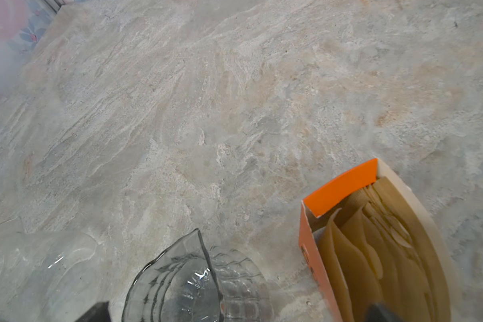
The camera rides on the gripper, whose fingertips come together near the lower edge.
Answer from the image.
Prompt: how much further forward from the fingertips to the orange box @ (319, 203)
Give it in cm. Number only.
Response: 7.3

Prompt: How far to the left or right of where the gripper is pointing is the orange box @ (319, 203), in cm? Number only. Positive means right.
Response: 5.0

